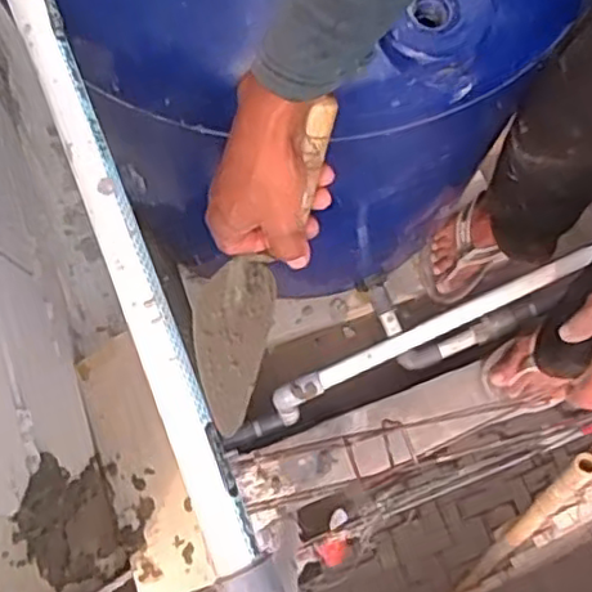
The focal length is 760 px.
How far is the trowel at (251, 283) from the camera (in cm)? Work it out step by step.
Endpoints: (328, 99), (220, 436)
Real size: about 28.9 cm
Size in the image = sqrt((328 - 220)^2 + (436 - 99)^2) = 354 px
Depth = focal length * real size / size in the image = 760 * 28.9 / 354 = 62.0 cm
